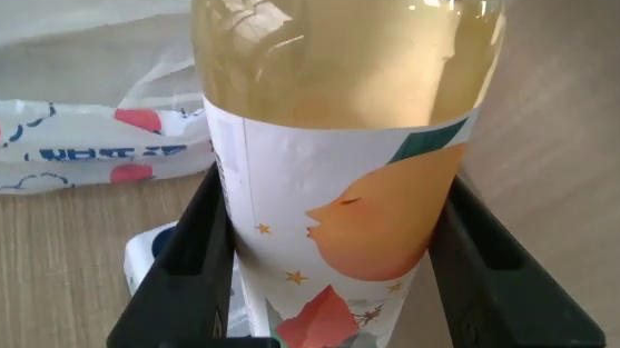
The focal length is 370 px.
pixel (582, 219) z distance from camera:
0.302 metres
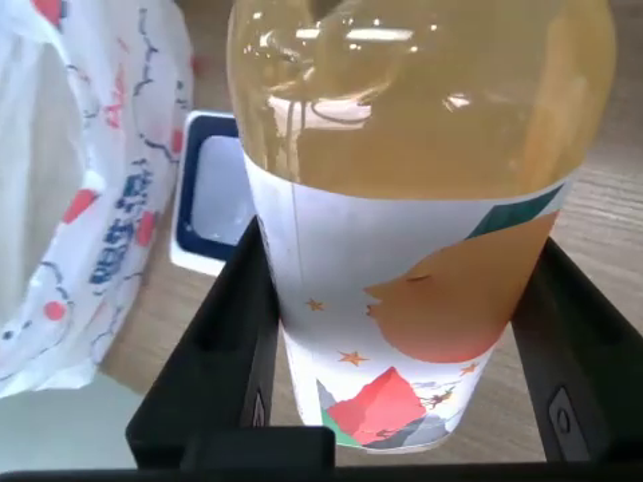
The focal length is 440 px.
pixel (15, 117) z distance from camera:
0.393 metres
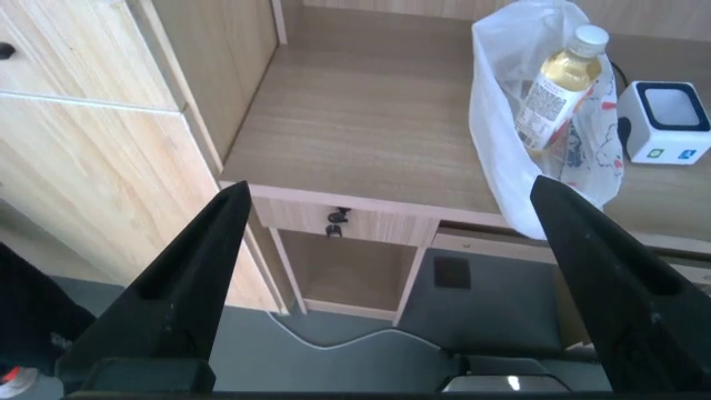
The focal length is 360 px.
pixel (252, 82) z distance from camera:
0.587 metres
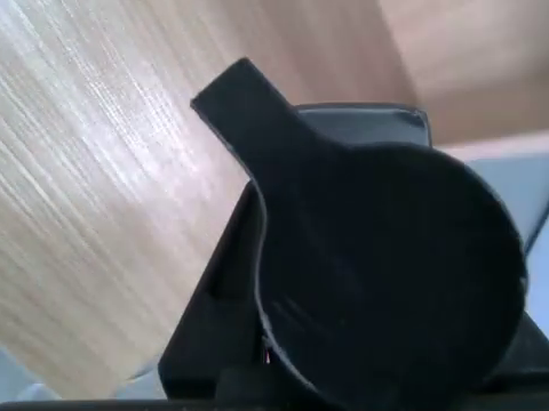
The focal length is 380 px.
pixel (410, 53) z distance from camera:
0.403 metres
